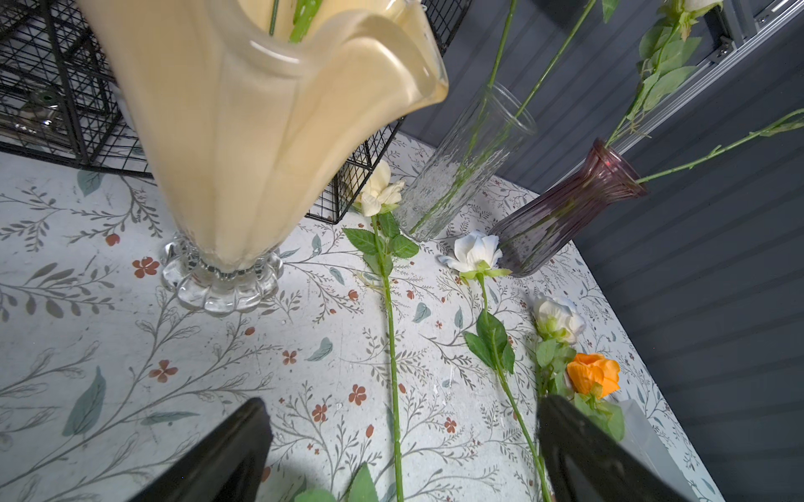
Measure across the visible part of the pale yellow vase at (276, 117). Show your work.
Physical span ≈ 13.9 cm
Edge pixels: (146, 159), (444, 64)
Apparent span = sqrt((444 - 146)^2 + (159 - 64)^2) = 313 px
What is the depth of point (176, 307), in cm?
21.7
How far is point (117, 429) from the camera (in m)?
0.169
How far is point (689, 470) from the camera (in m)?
0.463
